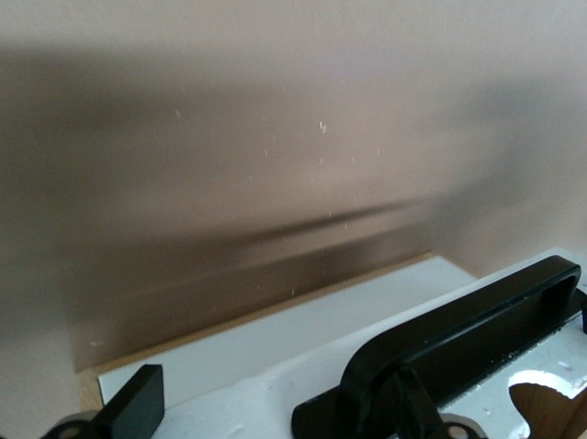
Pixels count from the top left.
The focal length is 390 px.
1. How far is the spot at (563,318) from where the picture was taken in m?
About 0.201 m.
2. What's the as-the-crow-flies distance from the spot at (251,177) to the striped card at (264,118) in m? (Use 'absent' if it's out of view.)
absent
3. Depth estimate for the panel at (243,404), please. [m]
(Use 'absent' if it's out of view.)
About 0.152 m.
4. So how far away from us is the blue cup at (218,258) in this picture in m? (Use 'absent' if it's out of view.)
absent
